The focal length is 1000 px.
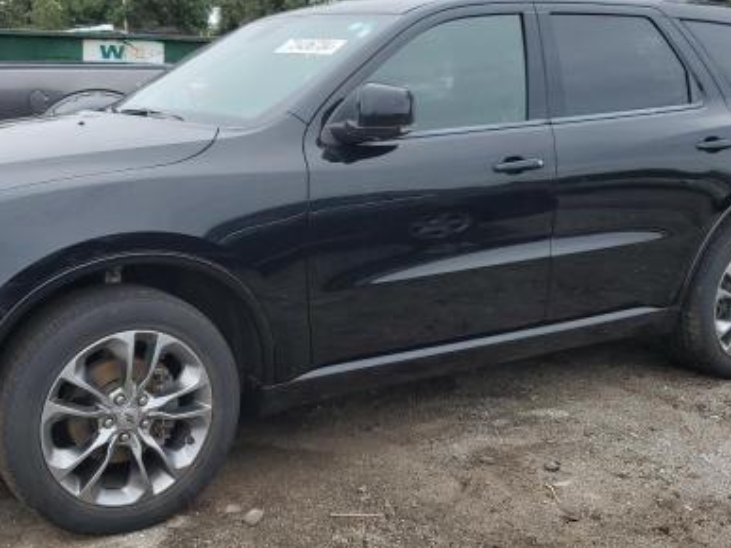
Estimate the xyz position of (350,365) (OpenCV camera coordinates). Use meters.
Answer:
(-0.05, 0.33, 3.56)

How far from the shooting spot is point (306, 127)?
11.1 feet

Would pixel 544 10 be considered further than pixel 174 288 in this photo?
Yes

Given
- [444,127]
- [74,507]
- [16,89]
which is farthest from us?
[16,89]

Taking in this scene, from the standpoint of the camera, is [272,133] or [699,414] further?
[699,414]

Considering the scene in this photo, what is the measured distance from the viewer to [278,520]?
3267mm

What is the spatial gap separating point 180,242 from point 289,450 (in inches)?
43.8

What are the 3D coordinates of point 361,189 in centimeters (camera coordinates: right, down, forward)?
(-1, -29, 344)

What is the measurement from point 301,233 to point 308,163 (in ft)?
0.78

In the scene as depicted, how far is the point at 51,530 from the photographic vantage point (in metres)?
3.13

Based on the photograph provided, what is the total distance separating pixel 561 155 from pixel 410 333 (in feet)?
3.16

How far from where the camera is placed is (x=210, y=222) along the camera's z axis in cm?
313

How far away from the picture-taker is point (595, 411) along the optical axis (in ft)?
14.4

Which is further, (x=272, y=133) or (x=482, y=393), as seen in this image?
(x=482, y=393)

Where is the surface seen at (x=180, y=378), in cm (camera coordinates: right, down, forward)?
(-59, 33, 315)

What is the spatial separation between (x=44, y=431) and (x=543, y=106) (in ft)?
7.48

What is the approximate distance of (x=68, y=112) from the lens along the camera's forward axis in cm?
425

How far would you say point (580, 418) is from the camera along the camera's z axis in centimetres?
428

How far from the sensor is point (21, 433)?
286 cm

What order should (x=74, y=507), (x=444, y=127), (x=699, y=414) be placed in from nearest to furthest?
(x=74, y=507) → (x=444, y=127) → (x=699, y=414)

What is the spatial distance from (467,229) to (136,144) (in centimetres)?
124

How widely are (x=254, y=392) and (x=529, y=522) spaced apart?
1019 millimetres

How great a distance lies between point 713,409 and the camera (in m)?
4.47
